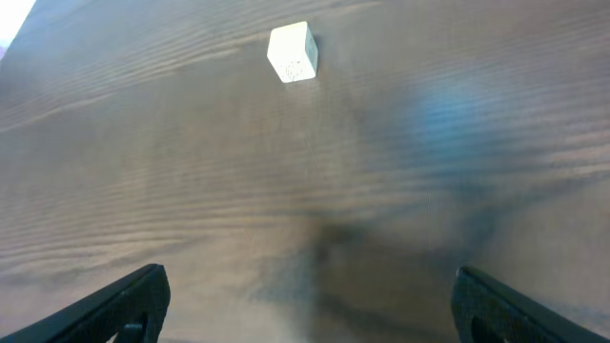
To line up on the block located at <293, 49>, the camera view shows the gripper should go up.
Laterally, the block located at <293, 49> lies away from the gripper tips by 10 mm to the left.
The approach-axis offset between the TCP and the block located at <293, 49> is 171 mm.
